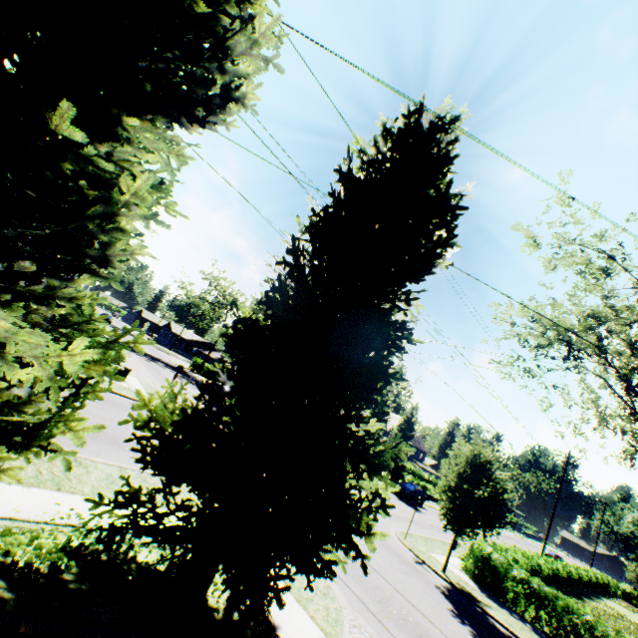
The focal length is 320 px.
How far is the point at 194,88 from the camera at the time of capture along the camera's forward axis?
4.60 metres

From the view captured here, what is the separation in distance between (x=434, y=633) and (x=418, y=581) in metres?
3.67

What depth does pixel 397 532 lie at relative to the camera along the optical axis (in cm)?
1794

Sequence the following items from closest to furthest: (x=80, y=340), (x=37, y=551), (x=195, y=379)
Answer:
(x=80, y=340)
(x=37, y=551)
(x=195, y=379)

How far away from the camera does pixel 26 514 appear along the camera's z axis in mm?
5742

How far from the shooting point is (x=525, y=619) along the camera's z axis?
1450cm

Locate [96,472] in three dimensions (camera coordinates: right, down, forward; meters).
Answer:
(-5.78, 3.97, 8.27)

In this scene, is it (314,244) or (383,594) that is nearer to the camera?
(314,244)

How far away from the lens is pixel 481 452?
16469 millimetres

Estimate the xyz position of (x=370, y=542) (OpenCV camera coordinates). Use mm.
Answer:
(825, 3598, 5129)

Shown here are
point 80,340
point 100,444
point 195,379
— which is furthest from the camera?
point 195,379

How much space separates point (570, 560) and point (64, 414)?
111m

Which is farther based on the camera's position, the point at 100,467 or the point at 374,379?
the point at 100,467

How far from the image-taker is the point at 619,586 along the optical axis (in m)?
48.7

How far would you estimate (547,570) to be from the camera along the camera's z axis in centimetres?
2498

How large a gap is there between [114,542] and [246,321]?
408 cm

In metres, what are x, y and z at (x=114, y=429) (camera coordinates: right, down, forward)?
(-7.69, 4.13, 11.97)

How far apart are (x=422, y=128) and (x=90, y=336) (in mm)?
8179

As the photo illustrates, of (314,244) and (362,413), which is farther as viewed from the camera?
(362,413)

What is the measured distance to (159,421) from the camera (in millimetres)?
6039

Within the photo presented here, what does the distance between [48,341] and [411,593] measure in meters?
13.7

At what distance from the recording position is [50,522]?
19.2 ft

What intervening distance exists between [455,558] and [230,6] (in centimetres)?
2529
